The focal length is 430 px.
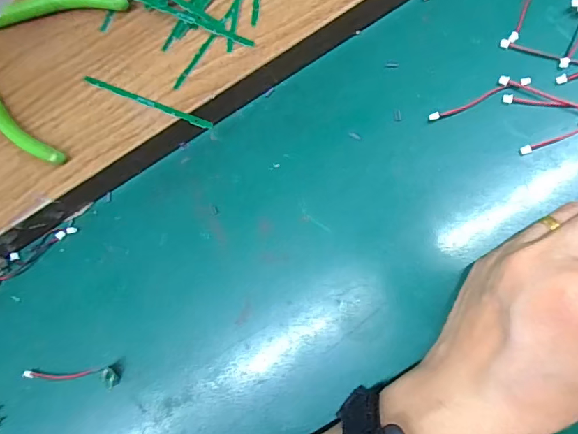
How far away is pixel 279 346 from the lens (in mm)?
246

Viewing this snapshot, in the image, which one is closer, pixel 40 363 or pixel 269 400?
pixel 269 400

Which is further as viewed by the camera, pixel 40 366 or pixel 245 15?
pixel 40 366

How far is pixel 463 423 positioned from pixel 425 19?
0.213 meters

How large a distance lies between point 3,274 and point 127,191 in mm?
100

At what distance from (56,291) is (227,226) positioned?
0.121 m

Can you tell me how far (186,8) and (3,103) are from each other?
127 millimetres

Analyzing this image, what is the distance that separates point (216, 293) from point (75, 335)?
0.096 m

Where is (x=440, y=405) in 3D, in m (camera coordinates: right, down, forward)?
(0.064, 0.079, 0.174)

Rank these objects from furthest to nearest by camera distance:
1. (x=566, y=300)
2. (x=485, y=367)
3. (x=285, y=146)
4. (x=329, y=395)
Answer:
(x=285, y=146) > (x=329, y=395) > (x=485, y=367) > (x=566, y=300)

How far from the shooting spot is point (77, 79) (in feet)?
0.873

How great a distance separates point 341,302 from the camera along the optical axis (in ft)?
0.783

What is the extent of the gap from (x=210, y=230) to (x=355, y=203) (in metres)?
0.088

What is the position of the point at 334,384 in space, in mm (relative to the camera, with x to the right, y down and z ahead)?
(26, 92, 233)

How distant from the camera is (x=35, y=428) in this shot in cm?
28.1

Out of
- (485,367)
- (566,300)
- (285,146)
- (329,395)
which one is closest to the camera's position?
(566,300)

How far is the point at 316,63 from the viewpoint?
255 millimetres

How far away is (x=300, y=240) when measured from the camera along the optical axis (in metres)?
0.249

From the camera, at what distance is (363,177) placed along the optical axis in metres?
0.243

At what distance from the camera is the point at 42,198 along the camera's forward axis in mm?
266

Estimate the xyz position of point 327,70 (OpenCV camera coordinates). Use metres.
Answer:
(0.024, -0.087, 0.252)

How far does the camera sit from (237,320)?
0.256 metres

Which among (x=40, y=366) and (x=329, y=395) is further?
(x=40, y=366)
